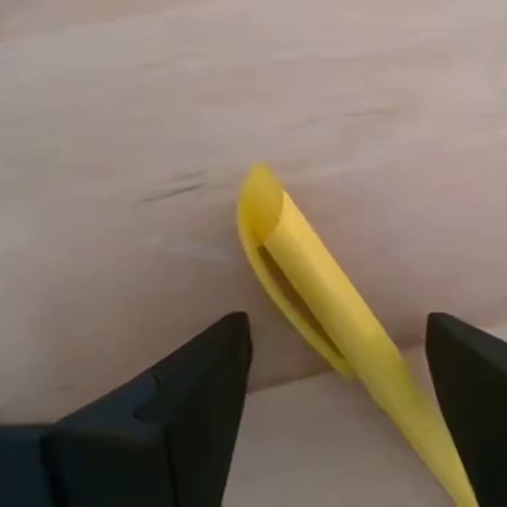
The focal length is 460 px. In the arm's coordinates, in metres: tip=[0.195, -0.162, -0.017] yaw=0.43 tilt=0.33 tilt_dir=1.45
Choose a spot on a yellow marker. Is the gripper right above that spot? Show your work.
Yellow marker: pixel (324, 302)
Where the gripper would land: (341, 336)
Error right in the picture: about -0.007 m
Error up in the picture: about 0.011 m
Picture right, in the arm's axes = (cos(yaw), sin(yaw)) = (cos(0.43), sin(0.43)) = (0.909, 0.417)
Picture up, in the arm's axes = (-sin(yaw), cos(yaw)) = (-0.417, 0.909)
Move = error right * picture right + error up * picture up = -0.007 * (0.909, 0.417) + 0.011 * (-0.417, 0.909) = (-0.011, 0.007) m
Target = tip + move = (0.195, -0.162) + (-0.011, 0.007) = (0.184, -0.155) m
Distance to move = sqrt((-0.011)^2 + 0.007^2) = 0.013 m
Lined up (within 0.02 m)? 0.013 < 0.02, so yes
